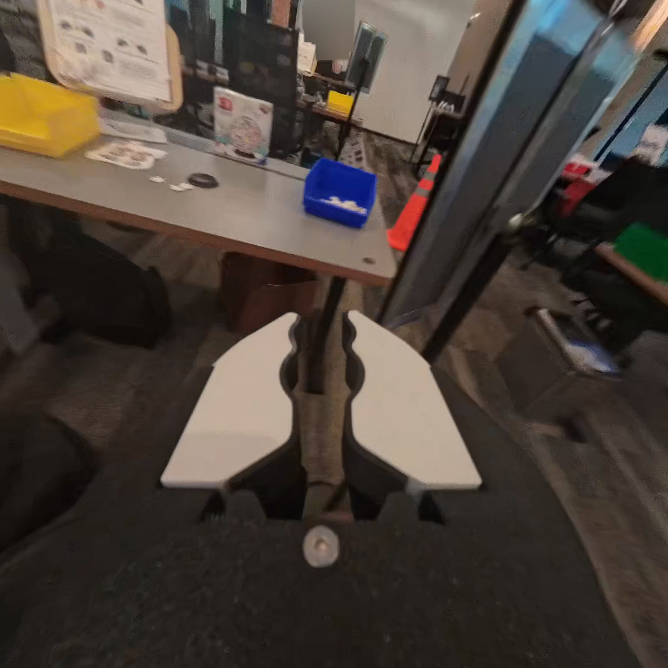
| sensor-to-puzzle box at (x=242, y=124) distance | 108cm |
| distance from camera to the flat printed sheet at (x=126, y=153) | 91cm |
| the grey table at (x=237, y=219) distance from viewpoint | 80cm |
